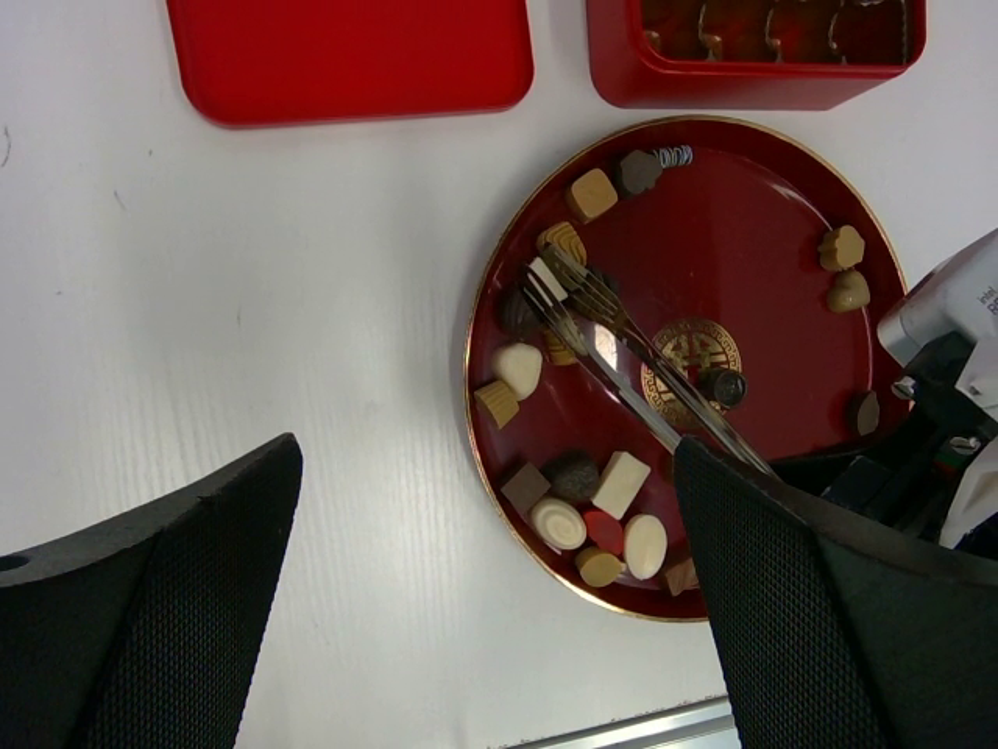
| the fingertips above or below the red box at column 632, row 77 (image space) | Below. |
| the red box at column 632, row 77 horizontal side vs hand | Right. |
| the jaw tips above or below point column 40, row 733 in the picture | Above. |
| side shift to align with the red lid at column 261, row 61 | Left: 120 mm. |
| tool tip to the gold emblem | 268 mm. |
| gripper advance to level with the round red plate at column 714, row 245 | 226 mm. |
